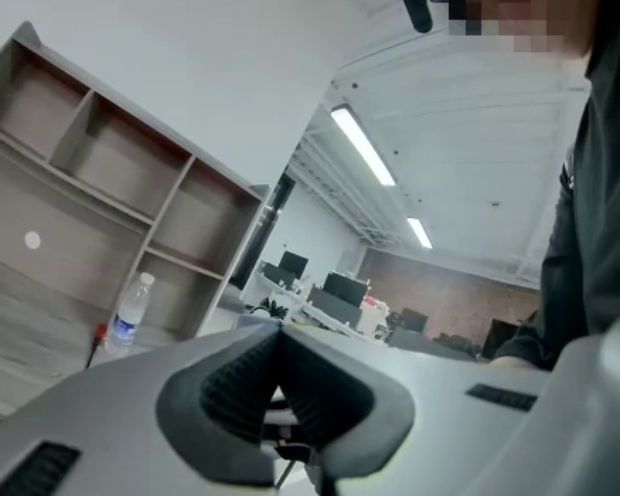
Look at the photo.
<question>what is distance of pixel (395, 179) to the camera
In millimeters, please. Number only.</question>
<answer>2306</answer>
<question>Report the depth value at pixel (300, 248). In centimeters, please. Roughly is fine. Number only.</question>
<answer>435</answer>
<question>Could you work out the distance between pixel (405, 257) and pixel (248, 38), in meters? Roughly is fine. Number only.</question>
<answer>5.22</answer>
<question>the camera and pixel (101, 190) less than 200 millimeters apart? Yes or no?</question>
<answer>No.</answer>
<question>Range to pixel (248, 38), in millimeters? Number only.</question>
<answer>541</answer>
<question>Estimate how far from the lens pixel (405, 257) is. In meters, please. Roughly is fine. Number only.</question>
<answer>5.02</answer>
